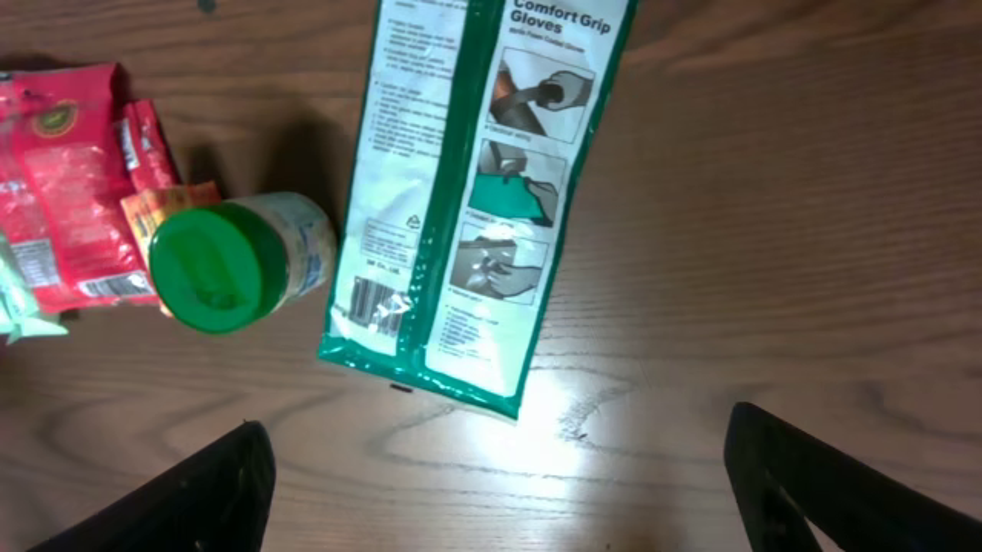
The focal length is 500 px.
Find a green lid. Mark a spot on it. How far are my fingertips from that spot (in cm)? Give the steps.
Where the fingertips would meet: pixel (485, 457), depth ~ 9.5 cm
Green lid: pixel (217, 247), depth ~ 24.1 cm
Forward = object depth - fingertip depth = 24.1 - 9.5 = 14.6 cm
Right of the fingertips ~ -13.1 cm
Down from the fingertips ~ -4.8 cm
Distance = sqrt(forward**2 + right**2 + down**2) = sqrt(14.6**2 + (-13.1)**2 + (-4.8)**2) = 20.2 cm
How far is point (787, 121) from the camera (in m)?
0.25
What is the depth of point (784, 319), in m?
0.28
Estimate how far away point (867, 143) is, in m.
0.25
